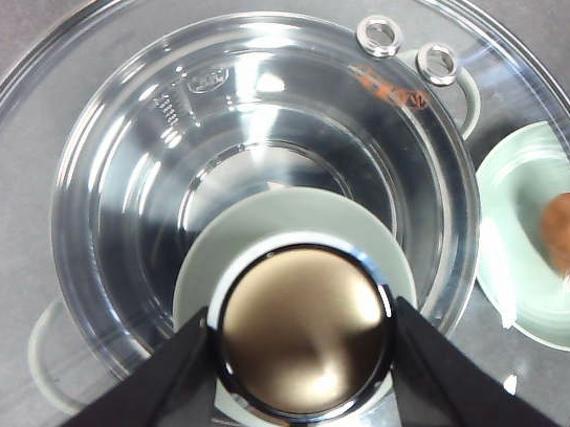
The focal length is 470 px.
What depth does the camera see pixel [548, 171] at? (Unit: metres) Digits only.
0.424
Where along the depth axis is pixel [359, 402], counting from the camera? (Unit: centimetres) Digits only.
11.1
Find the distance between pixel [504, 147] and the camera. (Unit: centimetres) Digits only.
41.0
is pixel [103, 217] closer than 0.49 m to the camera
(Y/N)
Y.
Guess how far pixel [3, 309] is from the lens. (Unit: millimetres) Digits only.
360
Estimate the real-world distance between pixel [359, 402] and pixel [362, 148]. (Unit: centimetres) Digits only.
21.9
